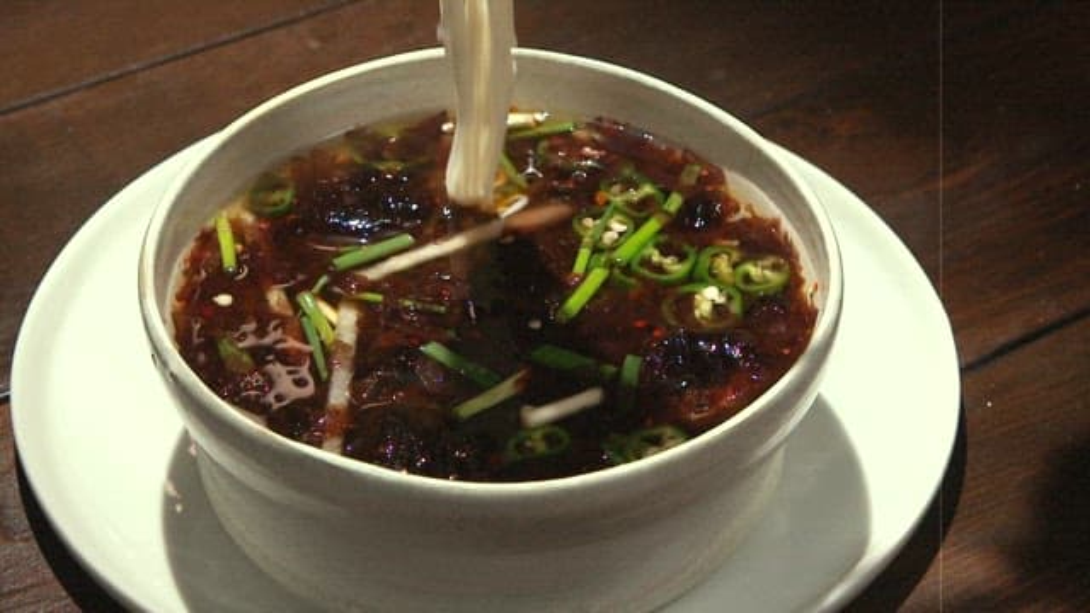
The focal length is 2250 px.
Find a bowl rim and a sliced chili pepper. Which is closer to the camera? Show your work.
Bowl rim: pixel (486, 487), depth ≈ 46.6 cm
Sliced chili pepper: pixel (704, 307), depth ≈ 55.9 cm
Comparison: 46.6 < 55.9
Closer to the camera: bowl rim
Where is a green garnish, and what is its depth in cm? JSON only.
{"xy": [460, 365], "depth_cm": 53.2}
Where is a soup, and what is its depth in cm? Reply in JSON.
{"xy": [494, 302], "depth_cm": 55.5}
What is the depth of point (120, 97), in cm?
68.4
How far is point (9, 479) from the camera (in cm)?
55.7
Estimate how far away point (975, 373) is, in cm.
59.3
